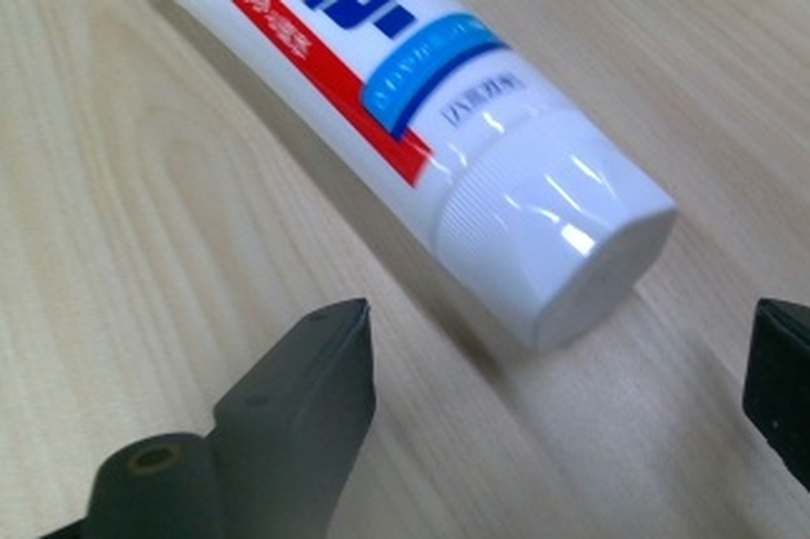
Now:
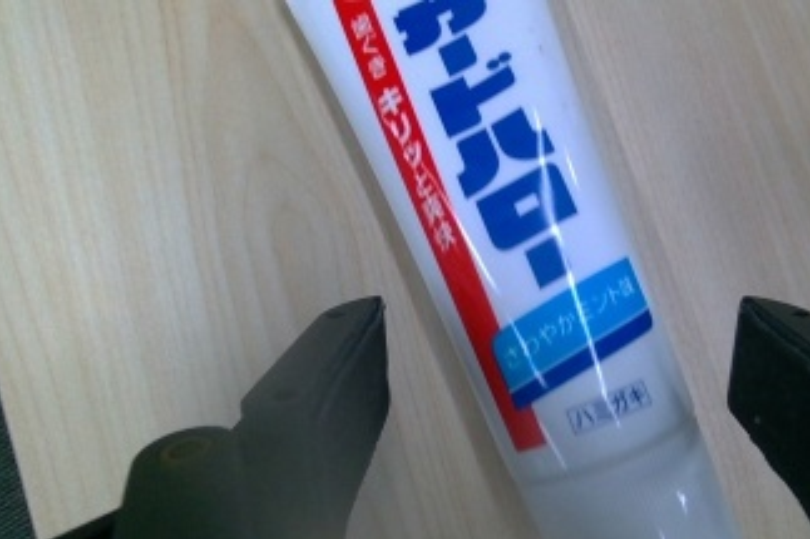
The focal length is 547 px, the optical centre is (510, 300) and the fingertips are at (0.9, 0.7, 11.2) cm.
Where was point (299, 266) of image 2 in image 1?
[198, 184]
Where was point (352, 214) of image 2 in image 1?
[242, 131]
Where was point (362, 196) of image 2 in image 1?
[248, 113]
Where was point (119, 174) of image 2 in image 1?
[12, 157]
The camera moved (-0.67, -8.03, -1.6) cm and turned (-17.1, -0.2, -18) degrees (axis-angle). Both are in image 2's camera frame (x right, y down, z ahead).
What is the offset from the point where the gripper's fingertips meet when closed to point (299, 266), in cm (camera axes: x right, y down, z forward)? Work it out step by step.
In image 1: (198, 184)
Lens distortion: small
Without the rotation = (198, 184) rotated by (17.1, 0.2, 18) degrees = (241, -112)
Parallax in y = -112 − 266 = -378 px
Pixels from centre = -112 − 300 = -412 px
Depth = (focal length × move down − pixels from centre × move ahead) / parallax = (547 × (-8.03) − (-412) × (-1.6)) / (-378) = (-4392.41 − 659.2) / (-378) = -5051.61 / (-378) = 13.4 cm
Right of the camera = (x − centre x) × depth / focal length = (299 − 510) × 13.4 / 547 = -5.2 cm
Down from the camera = (y − centre y) × depth / focal length = (266 − 300) × 13.4 / 547 = -0.8 cm
From the fingertips = (right, down, depth) − fingertips = (-5.2, -0.8, 13.4) − (0.9, 0.7, 11.2) = (-6.1, -1.5, 2.2) cm
Between the fingers? no
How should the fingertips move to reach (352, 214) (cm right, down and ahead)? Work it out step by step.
In image 1: (242, 131)
Lens distortion: small
Without the rotation = (242, 131) rotated by (17.1, 0.2, 18) degrees = (301, -165)
Parallax in y = -165 − 214 = -379 px
Pixels from centre = -165 − 300 = -465 px
Depth = (focal length × move down − pixels from centre × move ahead) / parallax = (547 × (-8.03) − (-465) × (-1.6)) / (-379) = (-4392.41 − 744) / (-379) = -5136.41 / (-379) = 13.6 cm
Right of the camera = (x − centre x) × depth / focal length = (352 − 510) × 13.6 / 547 = -3.9 cm
Down from the camera = (y − centre y) × depth / focal length = (214 − 300) × 13.6 / 547 = -2.1 cm
From the fingertips = (right, down, depth) − fingertips = (-3.9, -2.1, 13.6) − (0.9, 0.7, 11.2) = (-4.8, -2.8, 2.4) cm
Between the fingers? no
